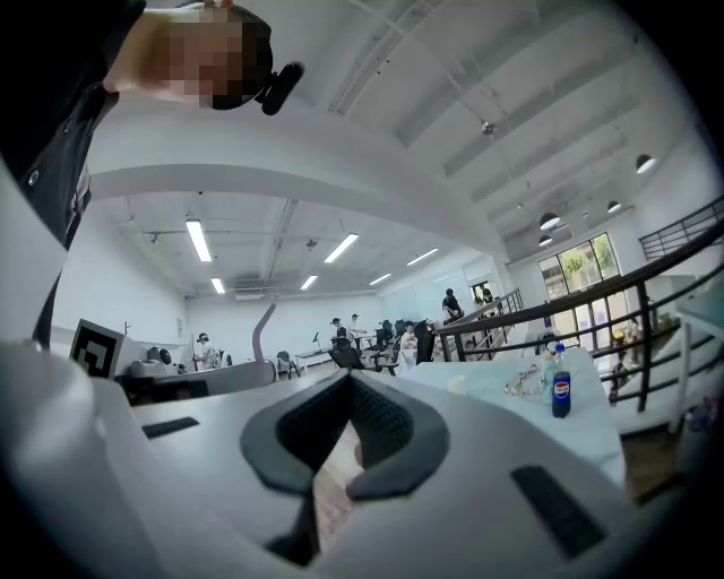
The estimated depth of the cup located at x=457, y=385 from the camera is 0.68 metres.
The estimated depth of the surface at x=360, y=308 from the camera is 6.71 metres.
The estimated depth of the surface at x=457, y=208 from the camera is 2.70 metres.
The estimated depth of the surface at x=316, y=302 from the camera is 6.39 metres.
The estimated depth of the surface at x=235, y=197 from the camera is 2.21 metres.
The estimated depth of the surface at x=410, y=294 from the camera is 6.16 metres.
